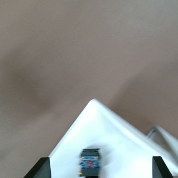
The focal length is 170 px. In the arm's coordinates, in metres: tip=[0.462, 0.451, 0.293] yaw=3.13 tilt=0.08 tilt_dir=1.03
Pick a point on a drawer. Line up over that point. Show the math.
Drawer: at (120, 138)
Spot straight below the gripper: (109, 115)
Offset right in the image ~ 0.020 m
Offset up in the image ~ -0.050 m
Image right, in the arm's axes = (cos(yaw), sin(yaw)) = (cos(3.13), sin(3.13)) = (-1.000, 0.012)
Image up, in the arm's axes = (-sin(yaw), cos(yaw)) = (-0.012, -1.000)
Move = offset right * image right + offset up * image up = 0.020 * (-1.000, 0.012) + (-0.050) * (-0.012, -1.000) = (-0.019, 0.050) m
New position = tip + move = (0.462, 0.451) + (-0.019, 0.050) = (0.443, 0.501) m
Length of the move = sqrt((-0.019)**2 + 0.050**2) = 0.053 m
Lined up to begin with (within 0.02 m)? 0.053 >= 0.02, so no
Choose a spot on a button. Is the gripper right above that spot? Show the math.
Button: at (89, 167)
Spot straight below the gripper: (109, 115)
Offset right in the image ~ -0.034 m
Offset up in the image ~ -0.091 m
Image right, in the arm's axes = (cos(yaw), sin(yaw)) = (cos(3.13), sin(3.13)) = (-1.000, 0.012)
Image up, in the arm's axes = (-sin(yaw), cos(yaw)) = (-0.012, -1.000)
Move = offset right * image right + offset up * image up = -0.034 * (-1.000, 0.012) + (-0.091) * (-0.012, -1.000) = (0.035, 0.091) m
New position = tip + move = (0.462, 0.451) + (0.035, 0.091) = (0.497, 0.542) m
Length of the move = sqrt(0.035**2 + 0.091**2) = 0.097 m
Lined up (within 0.02 m)? 0.097 >= 0.02, so no
